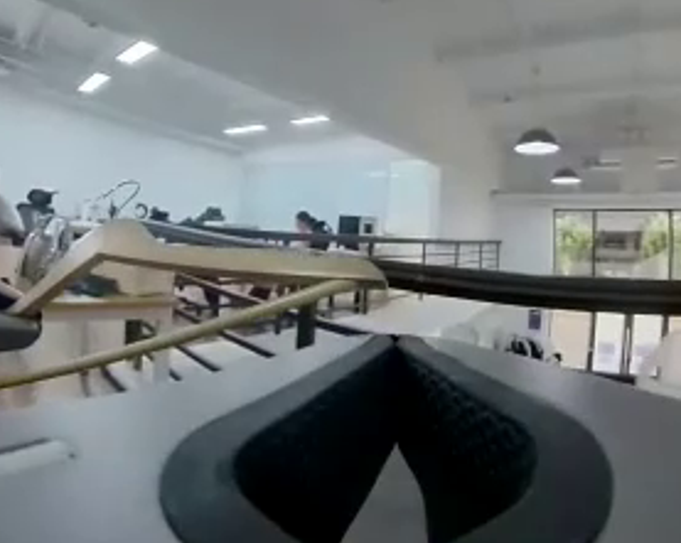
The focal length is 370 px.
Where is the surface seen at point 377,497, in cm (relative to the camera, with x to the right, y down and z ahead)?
(4.2, 31.3, 51.0)

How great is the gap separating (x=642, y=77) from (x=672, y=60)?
524 millimetres

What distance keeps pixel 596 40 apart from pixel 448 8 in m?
1.877

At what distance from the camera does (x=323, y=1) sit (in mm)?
2909

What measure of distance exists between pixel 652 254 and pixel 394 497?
24.551 feet

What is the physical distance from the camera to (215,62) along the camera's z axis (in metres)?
2.352

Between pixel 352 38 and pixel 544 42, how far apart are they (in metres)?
2.435

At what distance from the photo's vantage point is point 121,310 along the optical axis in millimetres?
1376

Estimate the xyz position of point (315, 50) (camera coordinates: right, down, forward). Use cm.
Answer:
(-28.2, -198.9, 302.9)

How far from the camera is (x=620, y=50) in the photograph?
3.245m

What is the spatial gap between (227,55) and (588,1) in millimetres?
3810

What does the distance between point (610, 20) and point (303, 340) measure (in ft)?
15.355

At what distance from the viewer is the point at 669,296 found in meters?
0.662

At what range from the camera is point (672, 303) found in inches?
25.92

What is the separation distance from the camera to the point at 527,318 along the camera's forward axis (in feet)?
26.658

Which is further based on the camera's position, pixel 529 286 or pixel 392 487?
pixel 529 286

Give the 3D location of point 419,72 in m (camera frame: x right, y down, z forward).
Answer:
(1.021, -2.621, 4.409)

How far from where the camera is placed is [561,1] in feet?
9.454

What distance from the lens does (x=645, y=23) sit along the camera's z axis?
2696 millimetres
